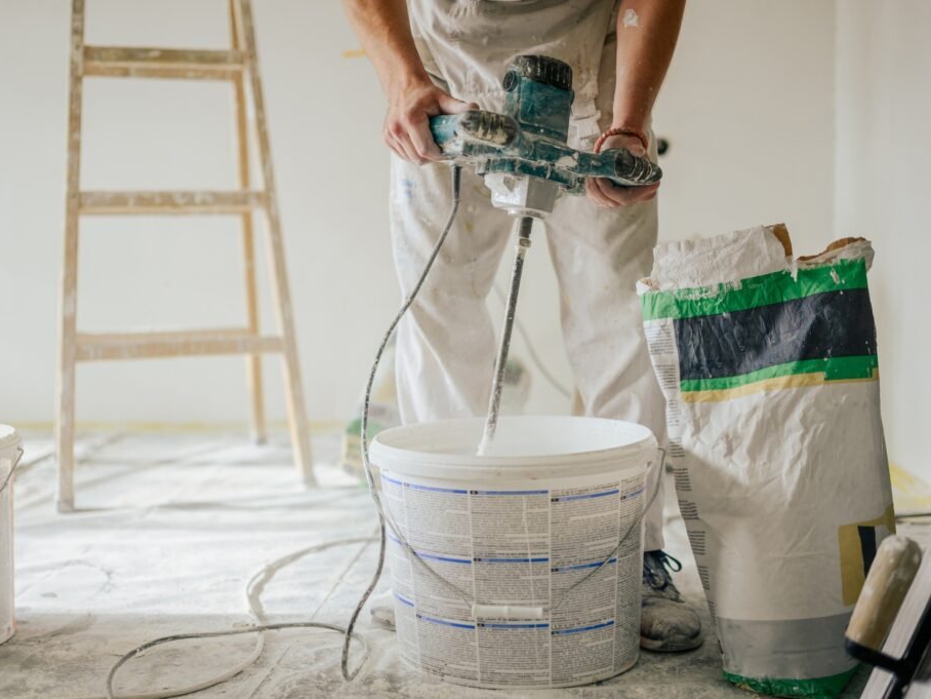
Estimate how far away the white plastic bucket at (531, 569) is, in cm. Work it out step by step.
Endpoints: (369, 462), (660, 462)
Actual size ≈ 31.0 cm
Apparent size = 660 - 369 = 291 px
Focal length ≈ 930 px
Distance from the camera = focal length · actual size / apparent size = 930 · 31.0 / 291 = 99.1 cm
